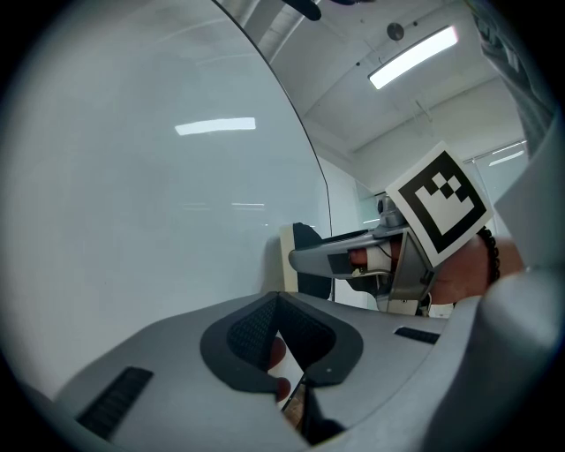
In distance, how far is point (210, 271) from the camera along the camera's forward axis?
0.097 m

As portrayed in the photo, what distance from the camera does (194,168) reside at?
0.288ft

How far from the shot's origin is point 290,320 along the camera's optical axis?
8.6cm

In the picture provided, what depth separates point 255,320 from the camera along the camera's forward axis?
7.3 cm

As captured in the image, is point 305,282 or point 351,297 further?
point 351,297

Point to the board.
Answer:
[133, 222]

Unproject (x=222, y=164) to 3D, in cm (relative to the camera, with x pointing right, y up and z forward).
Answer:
(-5.7, 5.8, 11.3)

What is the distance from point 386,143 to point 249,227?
3.400m

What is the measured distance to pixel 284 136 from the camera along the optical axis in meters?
0.277

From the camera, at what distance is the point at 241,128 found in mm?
139

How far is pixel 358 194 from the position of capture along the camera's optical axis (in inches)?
81.20

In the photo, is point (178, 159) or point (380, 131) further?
point (380, 131)

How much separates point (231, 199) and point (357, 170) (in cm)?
335.4

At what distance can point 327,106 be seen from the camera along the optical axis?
1.635 metres

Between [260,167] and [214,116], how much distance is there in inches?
3.41

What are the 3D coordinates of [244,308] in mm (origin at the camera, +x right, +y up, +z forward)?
(-24, -52, 75)

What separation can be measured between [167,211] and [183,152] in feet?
0.152

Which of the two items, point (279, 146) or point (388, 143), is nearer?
point (279, 146)

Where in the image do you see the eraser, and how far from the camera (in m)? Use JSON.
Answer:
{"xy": [288, 272], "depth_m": 0.161}
